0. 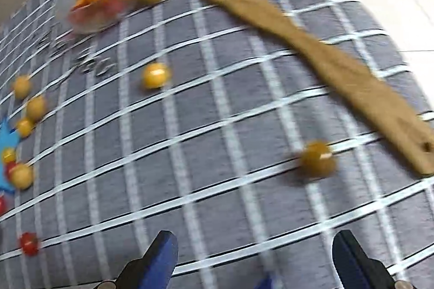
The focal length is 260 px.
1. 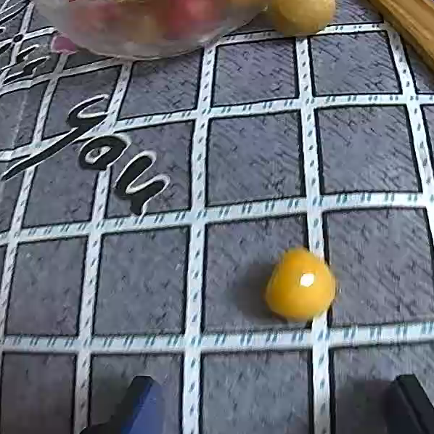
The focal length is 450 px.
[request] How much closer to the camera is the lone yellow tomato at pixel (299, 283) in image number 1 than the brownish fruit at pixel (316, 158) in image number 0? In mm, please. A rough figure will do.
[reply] 22
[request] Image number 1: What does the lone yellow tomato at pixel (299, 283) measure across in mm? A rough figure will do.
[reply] 20
